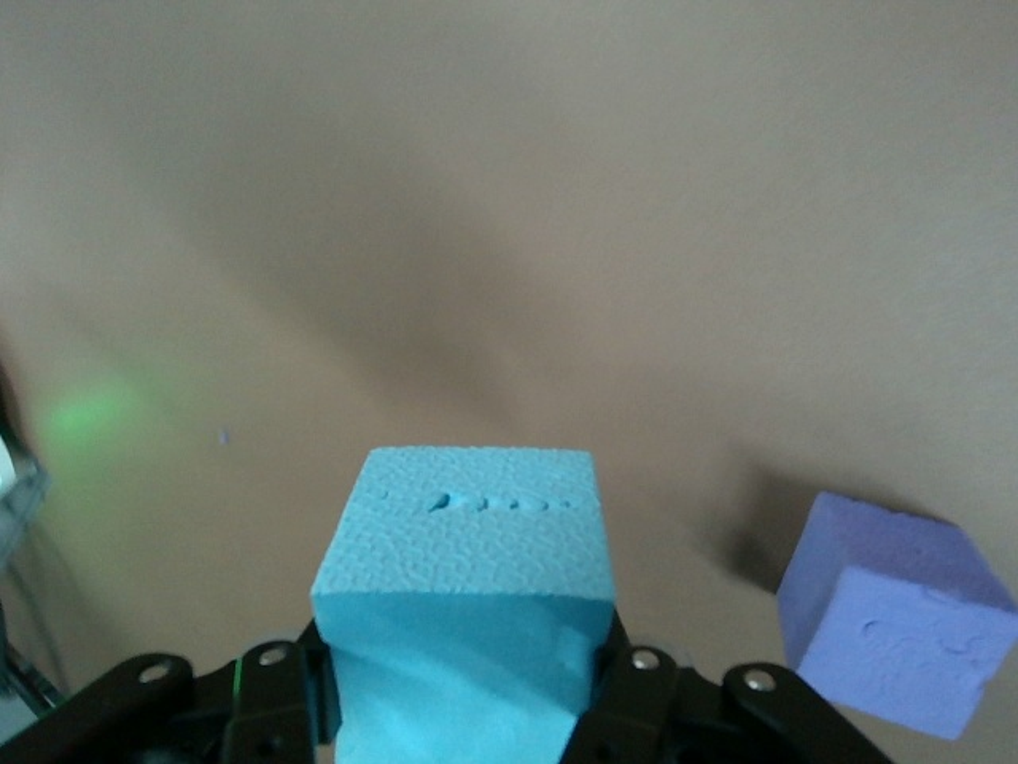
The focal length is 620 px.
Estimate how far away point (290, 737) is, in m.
0.085
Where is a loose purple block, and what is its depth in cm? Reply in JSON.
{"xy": [891, 629], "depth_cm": 21.5}
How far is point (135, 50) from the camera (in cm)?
29.8
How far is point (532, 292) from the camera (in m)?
0.279
